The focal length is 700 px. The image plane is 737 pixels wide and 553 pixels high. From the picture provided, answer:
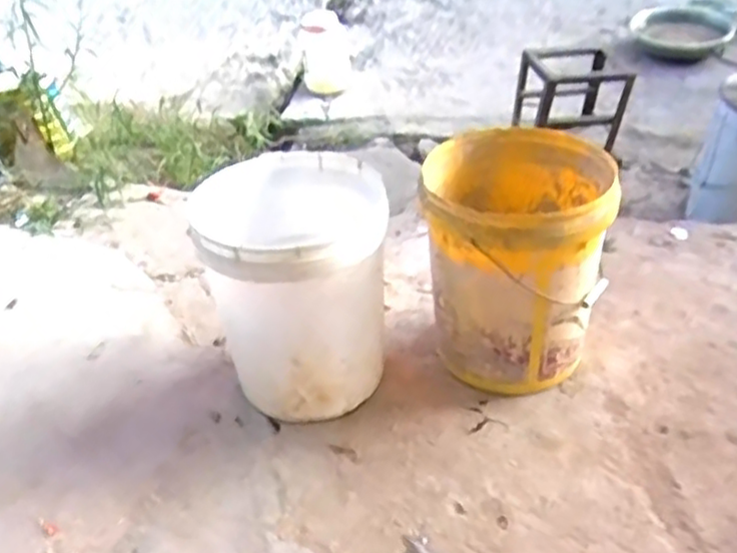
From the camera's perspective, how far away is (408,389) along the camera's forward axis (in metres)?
1.278

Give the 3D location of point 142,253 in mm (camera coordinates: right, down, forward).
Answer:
(-549, -55, 1711)

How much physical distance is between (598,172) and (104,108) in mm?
1743

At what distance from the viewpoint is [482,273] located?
1.092 meters

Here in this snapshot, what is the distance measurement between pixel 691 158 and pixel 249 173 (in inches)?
57.07

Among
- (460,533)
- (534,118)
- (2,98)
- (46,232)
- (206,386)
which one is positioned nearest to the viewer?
(460,533)

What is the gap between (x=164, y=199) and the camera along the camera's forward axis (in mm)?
1841

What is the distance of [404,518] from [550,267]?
43.8 centimetres

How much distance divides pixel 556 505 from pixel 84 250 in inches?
49.76

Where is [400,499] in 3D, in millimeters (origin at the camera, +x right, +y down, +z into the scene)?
(49, 344, 1089)

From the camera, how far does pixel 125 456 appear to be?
3.947ft

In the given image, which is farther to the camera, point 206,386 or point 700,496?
point 206,386

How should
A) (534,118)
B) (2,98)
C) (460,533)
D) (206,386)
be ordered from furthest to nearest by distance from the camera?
(534,118) → (2,98) → (206,386) → (460,533)

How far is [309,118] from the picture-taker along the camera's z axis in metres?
2.784

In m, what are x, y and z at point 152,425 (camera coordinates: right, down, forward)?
(-0.385, 0.265, 1.257)

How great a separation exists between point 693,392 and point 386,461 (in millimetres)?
536

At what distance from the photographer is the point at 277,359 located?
1133 mm

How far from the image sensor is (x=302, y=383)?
116.0 cm

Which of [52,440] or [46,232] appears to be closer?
[52,440]

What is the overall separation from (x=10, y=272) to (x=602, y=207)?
1348 mm

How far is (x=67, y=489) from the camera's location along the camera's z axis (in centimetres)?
113.8

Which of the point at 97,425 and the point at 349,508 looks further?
the point at 97,425

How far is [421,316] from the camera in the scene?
1459 mm
